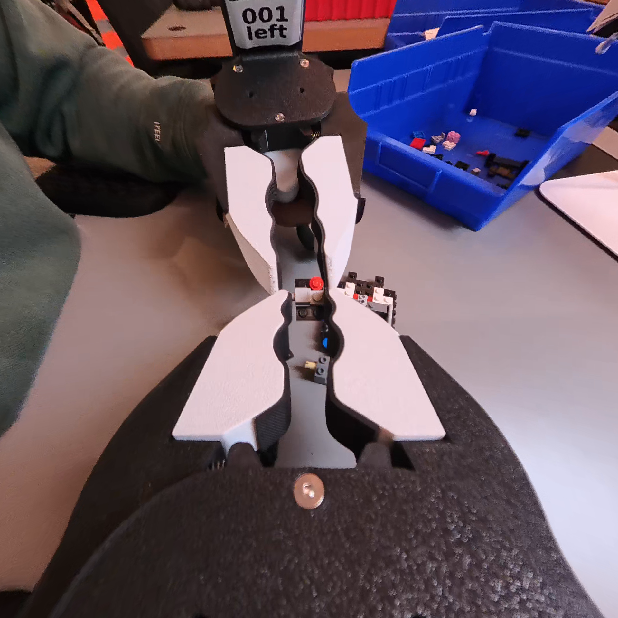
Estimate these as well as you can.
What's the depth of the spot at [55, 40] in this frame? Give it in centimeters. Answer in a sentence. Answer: The spot at [55, 40] has a depth from the camera of 24.0 centimetres.
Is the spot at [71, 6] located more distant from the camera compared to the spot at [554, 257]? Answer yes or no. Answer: yes
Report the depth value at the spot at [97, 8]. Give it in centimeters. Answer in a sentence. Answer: From the lens, the spot at [97, 8] is about 148.0 centimetres away.
